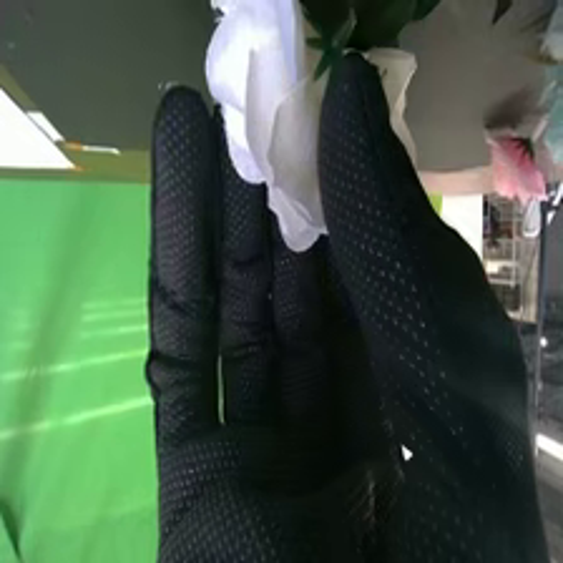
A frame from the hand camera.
Would you say point (116, 121) lies more than 0.4 metres from where the camera is? -> No
Report the point-to-point distance between point (136, 513) and point (89, 338). (Unit: meters) -> About 0.440 metres apart.
Point (109, 111) or point (119, 282), farther from camera? -> That would be point (119, 282).
Relative to the camera, is point (136, 513) farther off than point (28, 212)? -> Yes
What is the depth value of point (61, 219)? (Unit: meters) -> The camera is 0.993 metres from point (61, 219).
